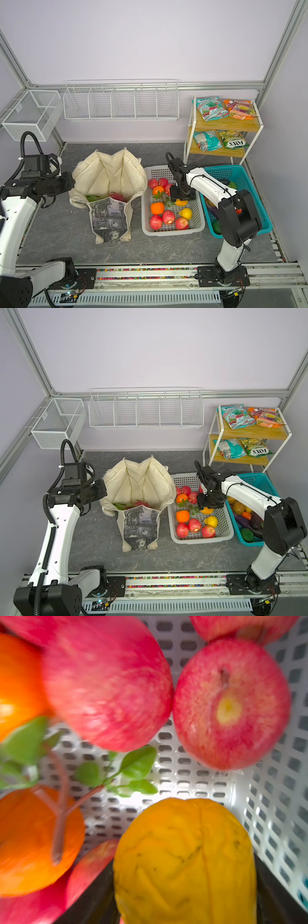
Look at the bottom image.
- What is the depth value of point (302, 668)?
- 73 mm.
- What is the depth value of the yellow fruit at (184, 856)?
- 63 mm.
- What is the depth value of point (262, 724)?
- 68 mm.
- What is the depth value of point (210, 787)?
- 144 mm.
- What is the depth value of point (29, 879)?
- 122 mm.
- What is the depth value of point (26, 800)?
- 133 mm.
